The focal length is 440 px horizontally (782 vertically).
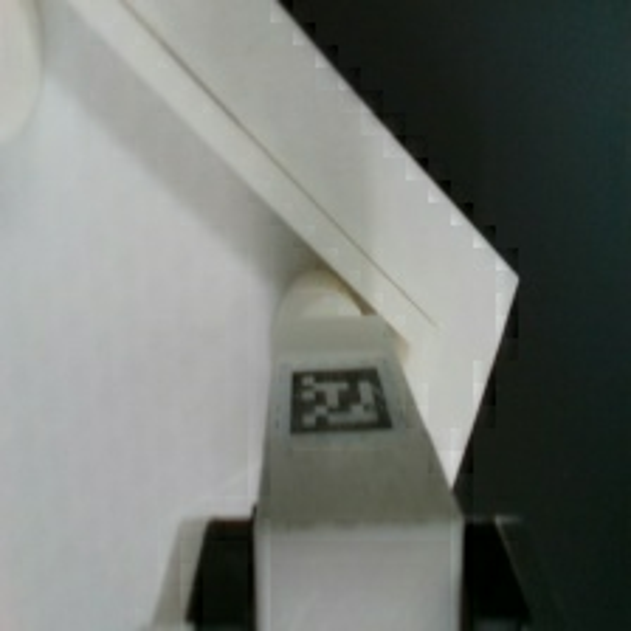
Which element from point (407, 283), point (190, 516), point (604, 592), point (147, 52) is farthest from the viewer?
point (604, 592)

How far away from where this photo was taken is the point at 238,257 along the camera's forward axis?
149 millimetres

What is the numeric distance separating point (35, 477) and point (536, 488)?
18.7cm

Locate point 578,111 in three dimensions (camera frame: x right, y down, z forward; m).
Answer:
(0.096, -0.042, 0.166)

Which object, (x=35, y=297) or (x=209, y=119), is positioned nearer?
(x=209, y=119)

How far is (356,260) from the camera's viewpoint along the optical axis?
0.130 metres

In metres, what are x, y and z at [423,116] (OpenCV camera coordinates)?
(0.037, -0.038, 0.157)

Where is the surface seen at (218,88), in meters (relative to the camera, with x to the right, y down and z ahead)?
(-0.027, -0.033, 0.117)

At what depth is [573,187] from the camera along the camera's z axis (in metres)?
0.170

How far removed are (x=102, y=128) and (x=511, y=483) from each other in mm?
167

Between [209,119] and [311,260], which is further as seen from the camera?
[311,260]

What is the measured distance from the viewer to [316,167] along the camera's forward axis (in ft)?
0.408

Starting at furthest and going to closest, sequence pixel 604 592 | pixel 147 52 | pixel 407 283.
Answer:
pixel 604 592 > pixel 407 283 > pixel 147 52

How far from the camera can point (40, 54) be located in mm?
127

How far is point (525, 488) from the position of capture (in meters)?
0.183

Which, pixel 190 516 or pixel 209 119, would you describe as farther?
pixel 190 516

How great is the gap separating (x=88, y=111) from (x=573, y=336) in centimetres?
18.0

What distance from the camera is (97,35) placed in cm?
13.3

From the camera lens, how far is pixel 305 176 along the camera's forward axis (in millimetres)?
124

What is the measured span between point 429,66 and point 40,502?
155 mm

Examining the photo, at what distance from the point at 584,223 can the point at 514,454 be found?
0.057m

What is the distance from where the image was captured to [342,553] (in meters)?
0.064

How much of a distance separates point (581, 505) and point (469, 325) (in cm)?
9.2
